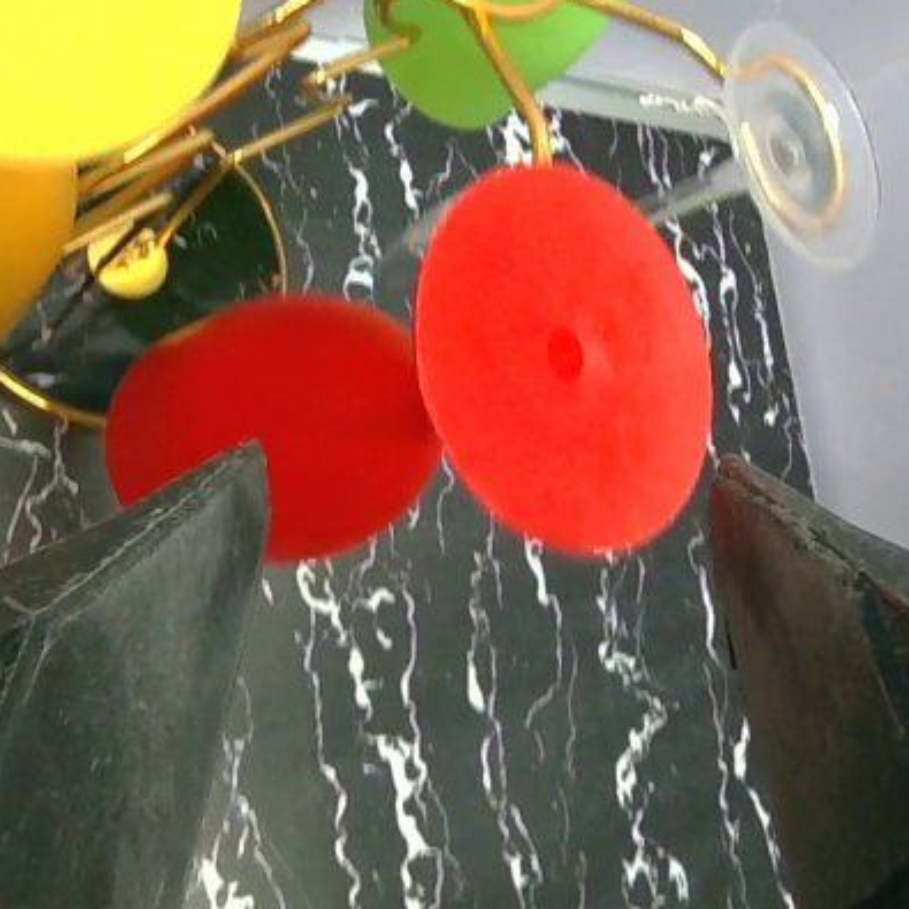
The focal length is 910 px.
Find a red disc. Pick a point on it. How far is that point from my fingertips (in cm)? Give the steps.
Where the fingertips would meet: at (483, 477), depth ≈ 14.9 cm
Red disc: at (560, 332), depth ≈ 17.0 cm
Forward = object depth - fingertip depth = 17.0 - 14.9 = 2.1 cm
Right of the fingertips ≈ 1.4 cm
Down from the fingertips ≈ -2.5 cm
Straight-line distance = sqrt(forward^2 + right^2 + down^2) = sqrt(2.1^2 + 1.4^2 + (-2.5)^2) = 3.6 cm
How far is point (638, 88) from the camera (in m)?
0.687
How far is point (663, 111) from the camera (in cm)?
70.2
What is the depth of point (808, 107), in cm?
24.6
